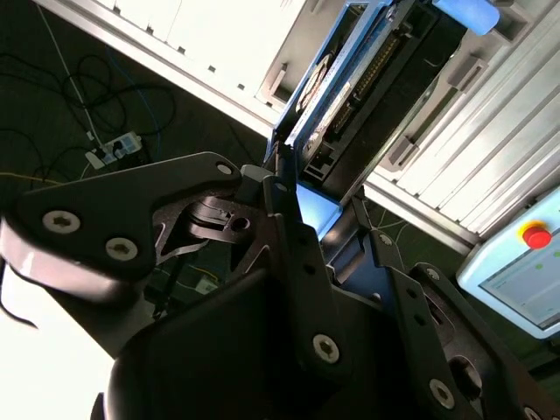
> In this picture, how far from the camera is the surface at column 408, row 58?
roughly 12.0cm
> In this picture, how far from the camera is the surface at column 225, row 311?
roughly 7.2cm
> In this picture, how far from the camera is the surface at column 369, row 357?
roughly 7.8cm
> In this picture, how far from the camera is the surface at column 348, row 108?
roughly 12.9cm
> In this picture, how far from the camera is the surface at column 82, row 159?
roughly 134.7cm
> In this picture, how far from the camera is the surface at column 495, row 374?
roughly 8.9cm
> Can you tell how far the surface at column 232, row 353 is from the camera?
roughly 6.5cm
